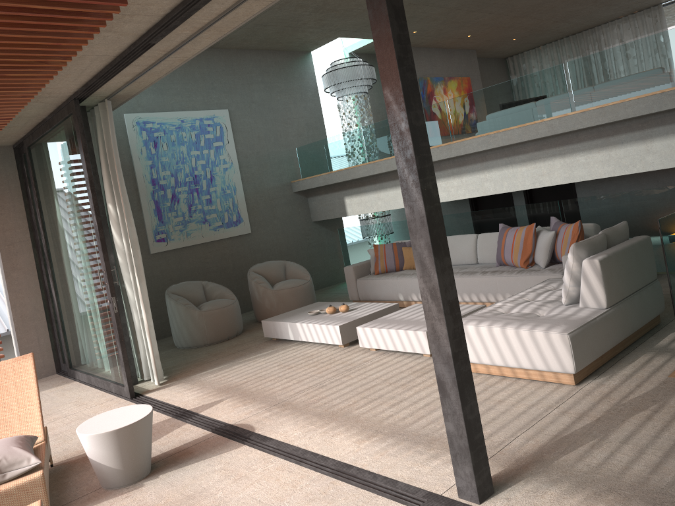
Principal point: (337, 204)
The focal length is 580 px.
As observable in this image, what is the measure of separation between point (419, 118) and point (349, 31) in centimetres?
767

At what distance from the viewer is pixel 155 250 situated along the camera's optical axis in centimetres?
843

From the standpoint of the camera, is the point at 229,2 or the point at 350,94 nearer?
the point at 229,2

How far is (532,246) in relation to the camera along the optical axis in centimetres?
630

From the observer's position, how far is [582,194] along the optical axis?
8.35m

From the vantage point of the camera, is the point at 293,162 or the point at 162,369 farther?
the point at 293,162

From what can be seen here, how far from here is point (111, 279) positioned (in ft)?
18.2

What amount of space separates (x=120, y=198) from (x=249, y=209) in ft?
12.1

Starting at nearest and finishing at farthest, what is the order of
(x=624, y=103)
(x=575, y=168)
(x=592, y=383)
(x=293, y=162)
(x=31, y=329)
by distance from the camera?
(x=592, y=383)
(x=624, y=103)
(x=575, y=168)
(x=31, y=329)
(x=293, y=162)

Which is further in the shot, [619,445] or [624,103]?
[624,103]

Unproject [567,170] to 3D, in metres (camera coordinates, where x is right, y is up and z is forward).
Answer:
(2.66, 0.38, 6.72)

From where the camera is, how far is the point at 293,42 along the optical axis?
1000cm

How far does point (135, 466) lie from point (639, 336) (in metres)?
3.78

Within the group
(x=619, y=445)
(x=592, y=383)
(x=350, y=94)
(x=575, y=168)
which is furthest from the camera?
(x=350, y=94)

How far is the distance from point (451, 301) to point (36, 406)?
3.13m

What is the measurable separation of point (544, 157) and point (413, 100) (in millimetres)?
4686

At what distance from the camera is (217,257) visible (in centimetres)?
909

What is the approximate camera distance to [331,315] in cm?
651

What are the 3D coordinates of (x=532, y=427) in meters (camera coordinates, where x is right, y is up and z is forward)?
(1.13, -1.30, 3.38)

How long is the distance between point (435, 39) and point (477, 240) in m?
5.77

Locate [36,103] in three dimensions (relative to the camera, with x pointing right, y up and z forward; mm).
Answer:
(-2899, 967, 5613)

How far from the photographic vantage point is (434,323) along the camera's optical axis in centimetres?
274

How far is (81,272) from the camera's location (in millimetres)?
6158
